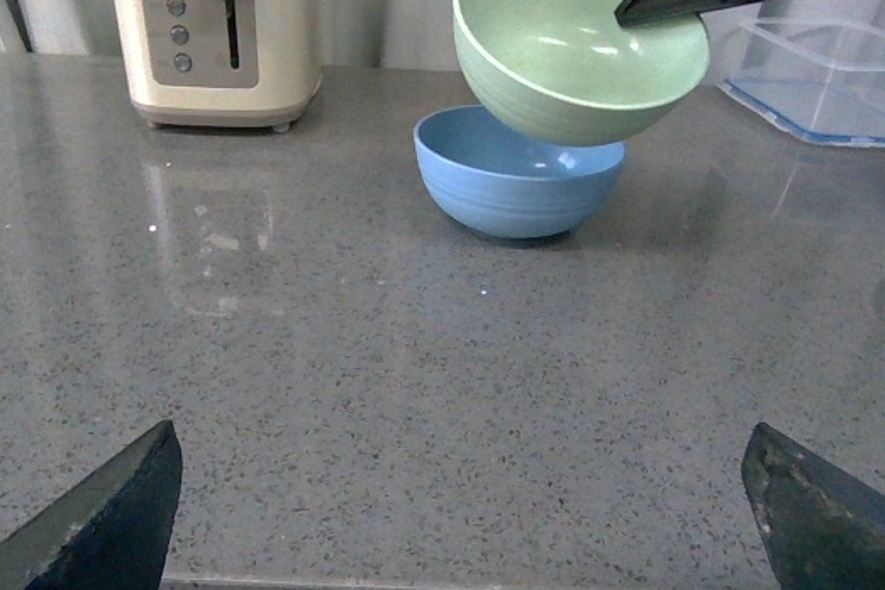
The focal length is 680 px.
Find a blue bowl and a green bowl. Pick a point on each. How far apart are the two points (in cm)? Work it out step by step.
Blue bowl: at (512, 185), depth ≈ 37.4 cm
Green bowl: at (550, 61), depth ≈ 42.5 cm
Offset in the image plane ≈ 9.3 cm
Depth offset = 42.5 − 37.4 = 5.1 cm
Total distance = √(offset in the image plane² + depth offset²) = √(9.3² + 5.1²) = 10.6 cm
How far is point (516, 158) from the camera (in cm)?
48.7
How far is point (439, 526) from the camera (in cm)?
24.1
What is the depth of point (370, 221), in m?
0.446
